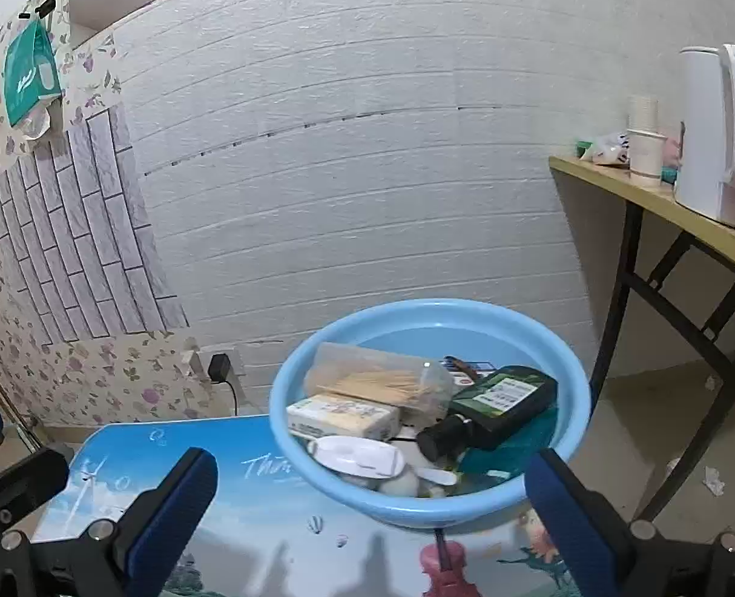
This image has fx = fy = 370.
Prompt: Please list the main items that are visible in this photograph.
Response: Basin, dark bottle, toothpick container, small box, tables, paper cups

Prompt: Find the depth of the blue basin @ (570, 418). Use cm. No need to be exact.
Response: I'd estimate 22 centimetres.

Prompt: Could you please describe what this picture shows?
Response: The picture shows a light blue basin holding assorted household items on a printed tabletop, with a white brick-patterned wall behind it and another table to the right.

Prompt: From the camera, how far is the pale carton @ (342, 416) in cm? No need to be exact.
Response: It's 22 centimetres away.

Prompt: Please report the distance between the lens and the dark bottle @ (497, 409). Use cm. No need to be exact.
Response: Its depth is about 24 centimetres.

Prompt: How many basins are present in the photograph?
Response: There is one basin in the photograph.

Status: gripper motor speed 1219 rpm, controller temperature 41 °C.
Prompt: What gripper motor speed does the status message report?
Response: The reported gripper motor speed is 1219 rpm.

